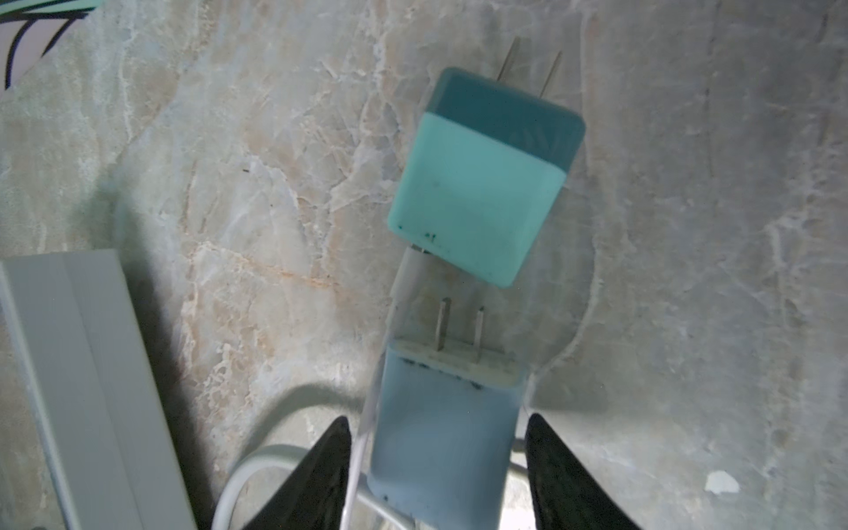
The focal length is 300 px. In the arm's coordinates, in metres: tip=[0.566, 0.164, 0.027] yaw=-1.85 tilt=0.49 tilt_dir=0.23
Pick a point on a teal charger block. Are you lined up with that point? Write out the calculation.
Teal charger block: at (496, 146)
Going straight down, the gripper lands at: (433, 432)
Gap right in the picture ≈ 0.019 m
Gap up in the picture ≈ 0.079 m
Picture right, in the arm's axes = (cos(yaw), sin(yaw)) = (cos(-1.85), sin(-1.85)) = (-0.276, -0.961)
Picture up, in the arm's axes = (-sin(yaw), cos(yaw)) = (0.961, -0.276)
Move = gap right * picture right + gap up * picture up = 0.019 * (-0.276, -0.961) + 0.079 * (0.961, -0.276) = (0.071, -0.040) m
New position = tip + move = (0.566, 0.164) + (0.071, -0.040) = (0.637, 0.124) m
Length of the move = sqrt(0.071^2 + (-0.040)^2) = 0.081 m
Lined up (within 0.02 m)? 0.081 >= 0.02, so no
